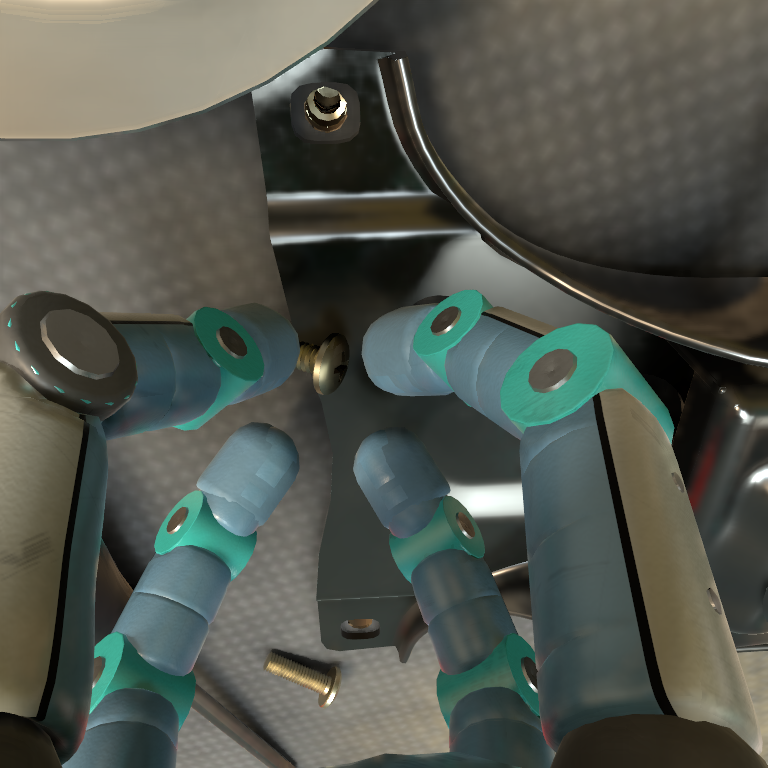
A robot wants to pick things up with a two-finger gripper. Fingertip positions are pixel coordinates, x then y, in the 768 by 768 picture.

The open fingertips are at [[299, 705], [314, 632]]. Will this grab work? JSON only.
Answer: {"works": true}

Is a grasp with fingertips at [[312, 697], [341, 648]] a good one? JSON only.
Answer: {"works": true}

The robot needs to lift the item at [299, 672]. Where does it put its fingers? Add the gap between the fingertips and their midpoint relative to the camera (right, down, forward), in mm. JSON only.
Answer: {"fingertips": [[293, 701], [321, 638]], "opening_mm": 37, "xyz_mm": [-25, 94, 213]}

